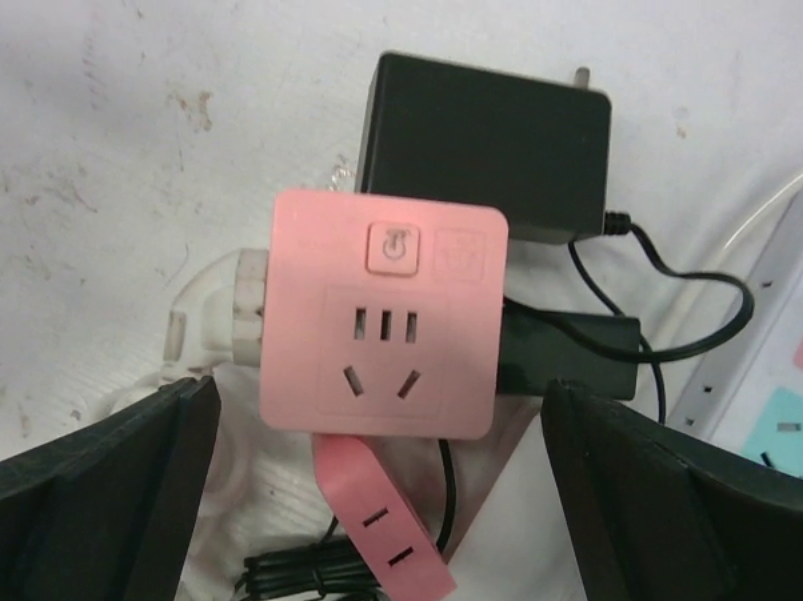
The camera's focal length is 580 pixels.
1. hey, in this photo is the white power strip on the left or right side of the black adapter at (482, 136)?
right
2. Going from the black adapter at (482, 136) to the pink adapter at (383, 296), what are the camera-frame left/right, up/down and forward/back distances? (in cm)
left: 2.8 cm / down: 4.6 cm / back: 2.2 cm
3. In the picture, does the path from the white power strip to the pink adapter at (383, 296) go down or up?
up
